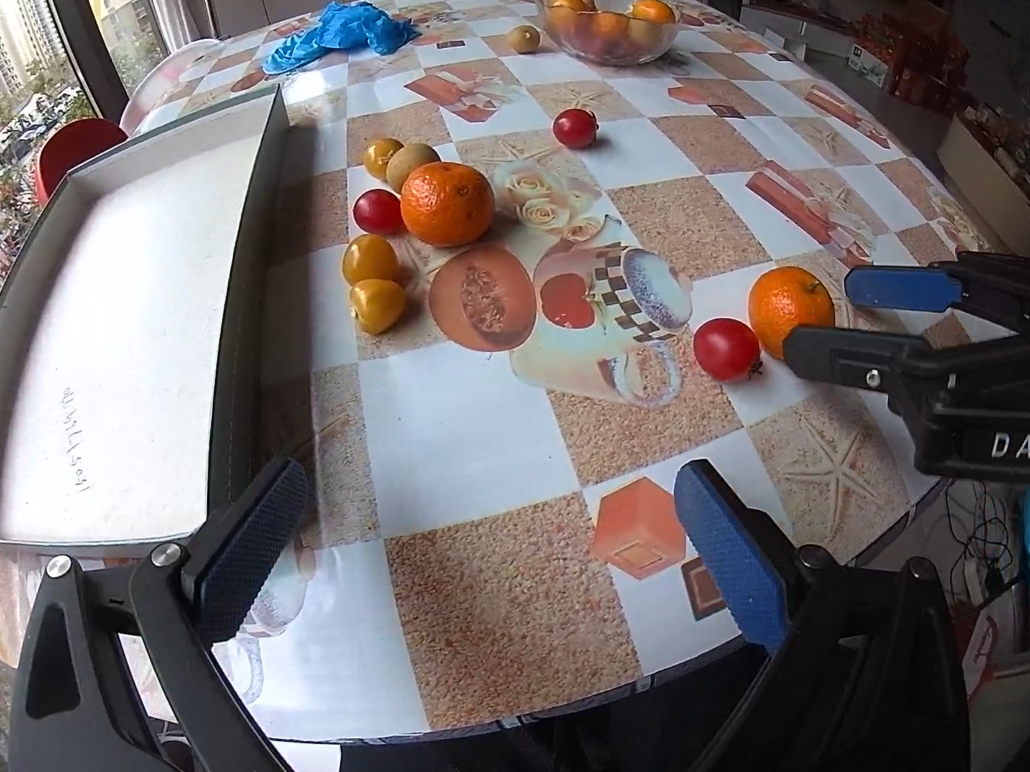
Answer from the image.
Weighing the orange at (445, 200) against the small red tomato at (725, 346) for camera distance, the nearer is the small red tomato.
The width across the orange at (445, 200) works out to 3.7 centimeters.
